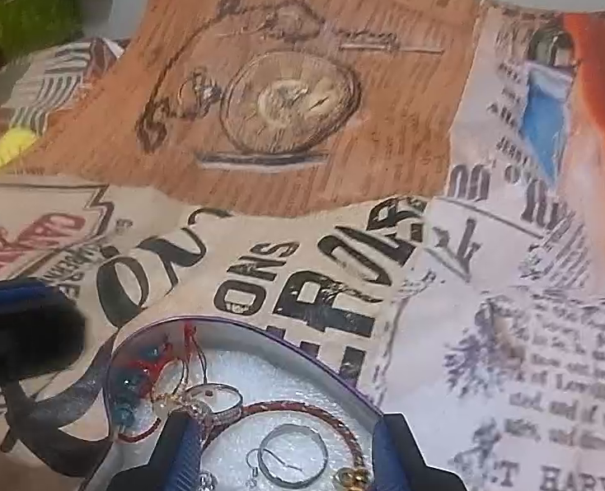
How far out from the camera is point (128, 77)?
1.717ft

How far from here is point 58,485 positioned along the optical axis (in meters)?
0.151

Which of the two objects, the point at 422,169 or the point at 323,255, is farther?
the point at 422,169

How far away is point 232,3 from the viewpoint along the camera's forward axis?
0.509 meters

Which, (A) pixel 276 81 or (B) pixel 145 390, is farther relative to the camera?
(A) pixel 276 81

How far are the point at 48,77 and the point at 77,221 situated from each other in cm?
70.6

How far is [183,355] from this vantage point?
173 millimetres

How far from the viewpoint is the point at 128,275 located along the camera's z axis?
0.256 meters

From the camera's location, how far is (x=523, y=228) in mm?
313

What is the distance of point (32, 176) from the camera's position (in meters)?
0.428

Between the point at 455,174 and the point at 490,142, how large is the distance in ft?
0.187

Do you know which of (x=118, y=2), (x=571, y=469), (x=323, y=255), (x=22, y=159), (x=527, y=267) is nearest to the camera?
(x=571, y=469)

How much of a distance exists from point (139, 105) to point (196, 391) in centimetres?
39.8

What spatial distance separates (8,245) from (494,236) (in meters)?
0.323

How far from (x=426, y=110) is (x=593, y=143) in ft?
0.565

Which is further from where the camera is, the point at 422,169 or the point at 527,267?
the point at 422,169

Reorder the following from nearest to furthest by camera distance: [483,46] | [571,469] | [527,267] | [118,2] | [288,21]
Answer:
[571,469]
[527,267]
[288,21]
[483,46]
[118,2]

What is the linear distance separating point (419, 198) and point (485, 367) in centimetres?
16.5

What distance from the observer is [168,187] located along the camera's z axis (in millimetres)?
408

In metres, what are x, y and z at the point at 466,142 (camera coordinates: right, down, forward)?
(0.127, -0.083, 0.380)

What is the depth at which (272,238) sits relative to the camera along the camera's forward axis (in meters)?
0.257

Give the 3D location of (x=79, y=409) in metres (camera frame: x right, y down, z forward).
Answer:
(-0.086, 0.062, 0.177)

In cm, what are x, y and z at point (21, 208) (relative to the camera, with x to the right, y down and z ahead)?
(-22.9, -3.5, 37.2)
